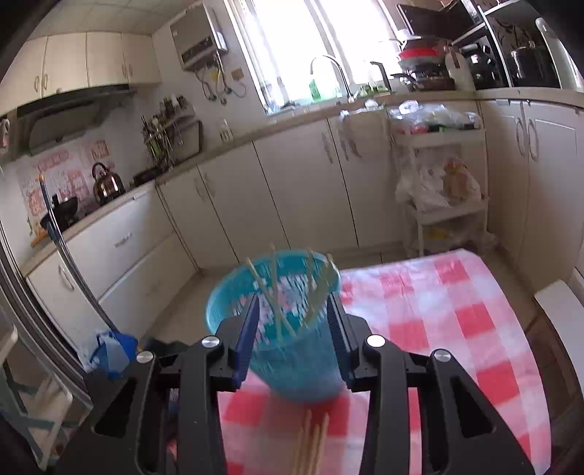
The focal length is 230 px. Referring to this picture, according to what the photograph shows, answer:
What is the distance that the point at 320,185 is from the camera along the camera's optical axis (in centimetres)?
103.4

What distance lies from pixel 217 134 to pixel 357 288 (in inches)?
62.26

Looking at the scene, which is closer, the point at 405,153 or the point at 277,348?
the point at 277,348

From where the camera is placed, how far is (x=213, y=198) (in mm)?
1199

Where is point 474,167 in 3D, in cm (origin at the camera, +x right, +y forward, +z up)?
(78.6, 69.6, 33.3)

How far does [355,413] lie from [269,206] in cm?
105.0

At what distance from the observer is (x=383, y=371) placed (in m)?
0.061

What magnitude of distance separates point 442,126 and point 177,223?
152.5 cm

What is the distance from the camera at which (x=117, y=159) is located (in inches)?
52.81

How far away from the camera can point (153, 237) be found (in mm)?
1190

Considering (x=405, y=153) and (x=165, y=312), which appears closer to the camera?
(x=405, y=153)

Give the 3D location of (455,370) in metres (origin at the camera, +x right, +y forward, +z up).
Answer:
(0.057, 0.054, -0.044)

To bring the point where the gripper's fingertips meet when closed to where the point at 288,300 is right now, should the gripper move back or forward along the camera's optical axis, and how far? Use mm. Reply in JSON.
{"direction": "forward", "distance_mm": 147}

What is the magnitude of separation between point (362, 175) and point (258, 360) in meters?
0.950

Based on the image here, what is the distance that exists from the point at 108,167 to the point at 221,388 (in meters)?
2.016

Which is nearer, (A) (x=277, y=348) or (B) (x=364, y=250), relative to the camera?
(A) (x=277, y=348)

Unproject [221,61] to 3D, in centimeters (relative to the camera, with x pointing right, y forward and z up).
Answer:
(-52.0, 113.7, 130.6)

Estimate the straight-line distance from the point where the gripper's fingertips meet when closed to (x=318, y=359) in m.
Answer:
0.083

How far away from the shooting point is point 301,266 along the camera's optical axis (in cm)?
25.4

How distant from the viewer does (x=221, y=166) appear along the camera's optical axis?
109.1 centimetres

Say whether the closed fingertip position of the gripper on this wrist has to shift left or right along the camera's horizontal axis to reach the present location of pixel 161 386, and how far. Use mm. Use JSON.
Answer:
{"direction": "left", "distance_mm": 50}

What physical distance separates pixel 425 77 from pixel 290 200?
3.052 ft

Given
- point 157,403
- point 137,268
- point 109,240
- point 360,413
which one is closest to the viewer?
point 157,403

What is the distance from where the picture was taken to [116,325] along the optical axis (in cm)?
83.7

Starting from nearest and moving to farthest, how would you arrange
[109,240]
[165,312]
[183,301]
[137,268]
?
[109,240], [137,268], [165,312], [183,301]

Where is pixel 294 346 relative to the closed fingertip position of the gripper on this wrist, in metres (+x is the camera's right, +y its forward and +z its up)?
(-0.001, 0.026, -0.040)

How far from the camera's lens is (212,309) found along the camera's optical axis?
207 mm
